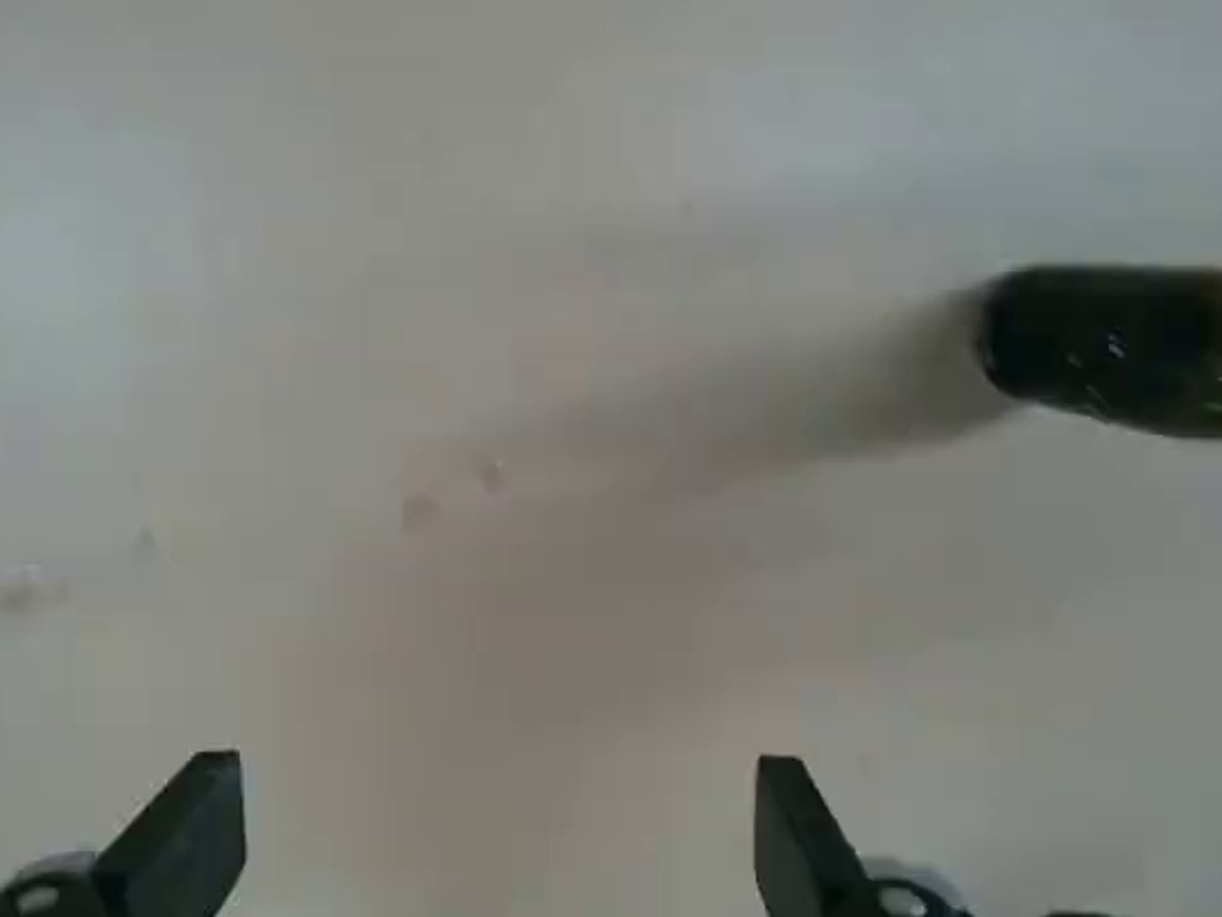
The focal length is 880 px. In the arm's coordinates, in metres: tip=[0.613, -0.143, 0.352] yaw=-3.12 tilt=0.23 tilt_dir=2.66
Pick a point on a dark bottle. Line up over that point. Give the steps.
Dark bottle: pixel (1148, 347)
Spot straight below the gripper: (421, 429)
Offset right in the picture ≈ 0.351 m
Offset up in the picture ≈ 0.048 m
Picture right, in the arm's axes = (cos(yaw), sin(yaw)) = (cos(-3.12), sin(-3.12)) = (-1.000, -0.022)
Picture up, in the arm's axes = (-sin(yaw), cos(yaw)) = (0.022, -1.000)
Move = offset right · picture right + offset up · picture up = 0.351 · (-1.000, -0.022) + 0.048 · (0.022, -1.000) = (-0.350, -0.056) m
Target = tip + move = (0.613, -0.143) + (-0.350, -0.056) = (0.263, -0.199) m
Distance to move = √((-0.350)² + (-0.056)²) = 0.354 m
Lined up to begin with (within 0.02 m)? 0.354 ≥ 0.02, so no
